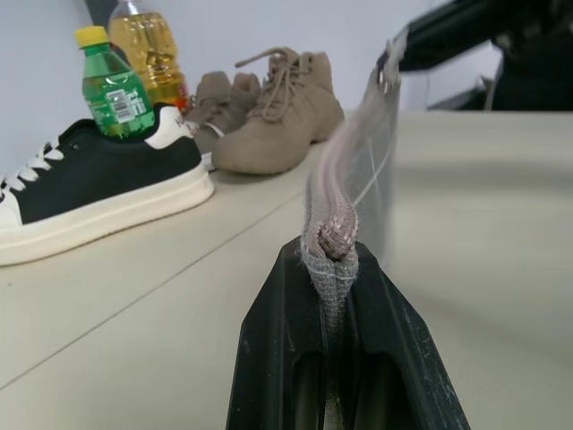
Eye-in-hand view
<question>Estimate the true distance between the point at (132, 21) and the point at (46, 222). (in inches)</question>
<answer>Close to 12.8 inches.</answer>
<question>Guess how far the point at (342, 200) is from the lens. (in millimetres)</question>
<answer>It's 73 millimetres away.</answer>
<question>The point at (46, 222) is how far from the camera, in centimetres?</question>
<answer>Around 33.7 centimetres.</answer>
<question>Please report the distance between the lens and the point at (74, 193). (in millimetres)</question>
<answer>Roughly 343 millimetres.</answer>
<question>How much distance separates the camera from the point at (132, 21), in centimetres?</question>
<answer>Close to 49.7 centimetres.</answer>
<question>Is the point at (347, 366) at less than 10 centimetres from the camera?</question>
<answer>Yes</answer>
